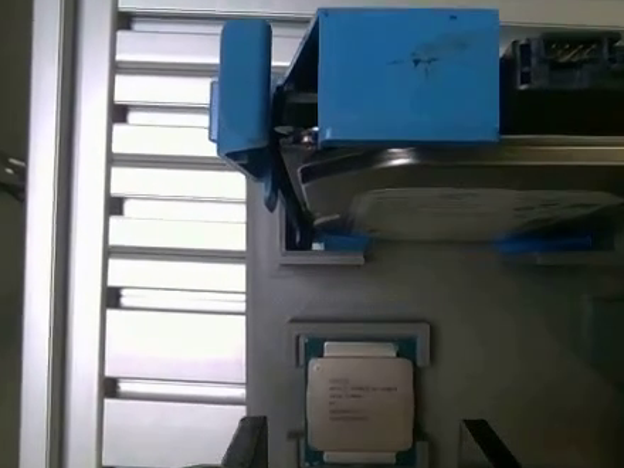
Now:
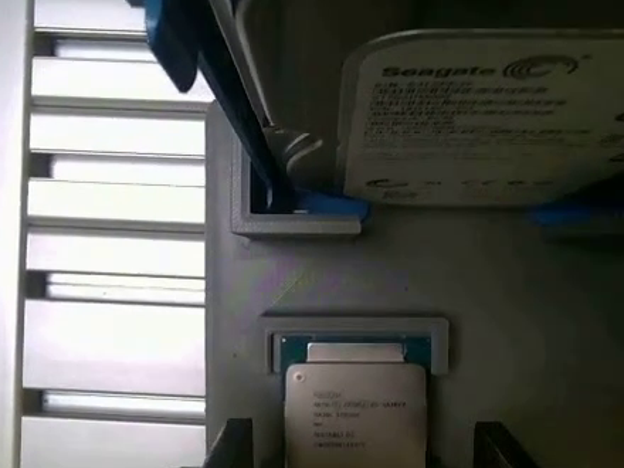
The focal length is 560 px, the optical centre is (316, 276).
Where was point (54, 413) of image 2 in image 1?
[128, 397]
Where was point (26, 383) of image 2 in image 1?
[107, 374]
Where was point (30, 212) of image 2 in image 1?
[111, 242]
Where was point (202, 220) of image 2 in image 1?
[243, 248]
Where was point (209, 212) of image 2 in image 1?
[249, 242]
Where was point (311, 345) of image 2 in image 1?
[326, 344]
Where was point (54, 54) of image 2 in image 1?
[127, 120]
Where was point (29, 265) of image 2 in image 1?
[109, 283]
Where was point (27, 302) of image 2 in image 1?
[108, 312]
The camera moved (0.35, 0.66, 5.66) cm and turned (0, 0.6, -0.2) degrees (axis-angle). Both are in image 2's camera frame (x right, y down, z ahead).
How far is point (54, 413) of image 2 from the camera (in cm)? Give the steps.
Match in image 1: (128, 397)
Lens distortion: small
With the camera's turn undone = (128, 397) rotated by (0, -0.6, 0.2) degrees = (121, 397)
Shift in x = 121 − 54 = 67 px
Pixels from centre = 121 − 316 = -195 px
Depth = (focal length × move right − pixels from centre × move ahead) / shift = (560 × 0.35 − (-195) × 5.66) / 67 = (196 − (-1103.7)) / 67 = 1299.7 / 67 = 19.4 cm
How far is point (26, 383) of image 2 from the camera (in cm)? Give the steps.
Match in image 1: (107, 374)
Lens distortion: small
With the camera's turn undone = (107, 374) rotated by (0, -0.6, 0.2) degrees = (100, 374)
Shift in x = 100 − 26 = 74 px
Pixels from centre = 100 − 316 = -216 px
Depth = (focal length × move right − pixels from centre × move ahead) / shift = (560 × 0.35 − (-216) × 5.66) / 74 = (196 − (-1222.56)) / 74 = 1418.56 / 74 = 19.2 cm
